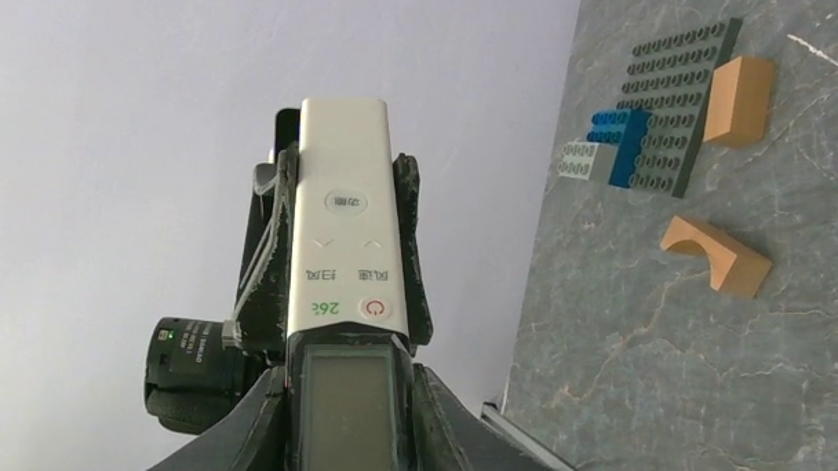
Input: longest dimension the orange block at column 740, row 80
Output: Probably 5.5 cm.
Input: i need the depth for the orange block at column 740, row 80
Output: The depth is 37.6 cm.
